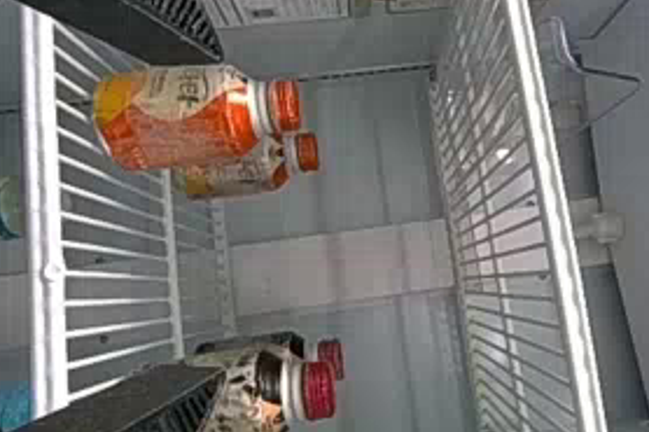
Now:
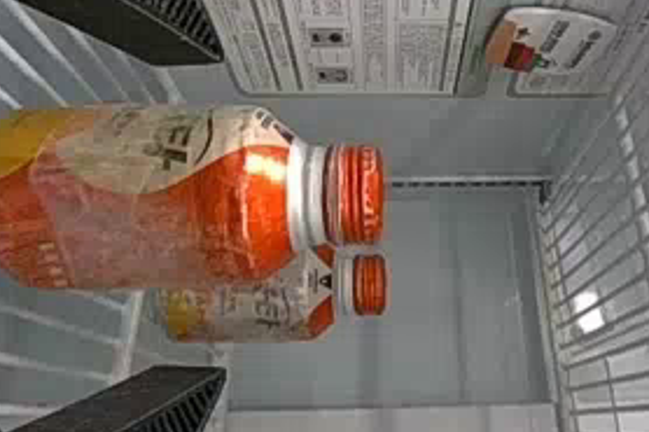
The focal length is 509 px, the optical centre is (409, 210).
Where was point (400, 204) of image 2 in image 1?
[330, 90]
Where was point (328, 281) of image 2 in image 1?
[280, 152]
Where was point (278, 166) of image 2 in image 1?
[242, 97]
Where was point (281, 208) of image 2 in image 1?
[247, 118]
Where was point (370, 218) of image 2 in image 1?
[293, 118]
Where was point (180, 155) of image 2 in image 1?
[195, 99]
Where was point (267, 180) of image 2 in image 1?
[238, 105]
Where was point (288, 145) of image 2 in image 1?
[245, 85]
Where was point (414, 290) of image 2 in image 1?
[346, 153]
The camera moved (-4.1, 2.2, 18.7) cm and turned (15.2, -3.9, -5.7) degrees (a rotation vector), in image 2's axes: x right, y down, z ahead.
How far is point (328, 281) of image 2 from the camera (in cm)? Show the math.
Match in image 1: (280, 152)
Lens distortion: small
Corrected for the turn = (280, 152) rotated by (-15.2, 3.9, 5.7) degrees = (316, 277)
Parallax in x = 316 - 328 = -12 px
Pixels from centre = 316 - 409 = -93 px
Depth = (focal length * move right - pixels from centre * move ahead) / parallax = (509 * (-4.1) - (-93) * 18.7) / (-12) = (-2086.9 - (-1739.1)) / (-12) = -347.8 / (-12) = 29.0 cm
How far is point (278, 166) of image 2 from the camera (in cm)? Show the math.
Match in image 1: (242, 97)
Lens distortion: small
Corrected for the turn = (242, 97) rotated by (-15.2, 3.9, 5.7) degrees = (288, 221)
Parallax in y = 221 - 166 = 55 px
Pixels from centre = 221 - 210 = 11 px
Depth = (focal length * move down - pixels from centre * move ahead) / parallax = (509 * 2.2 - 11 * 18.7) / 55 = (1119.8 - 205.7) / 55 = 914.1 / 55 = 16.6 cm
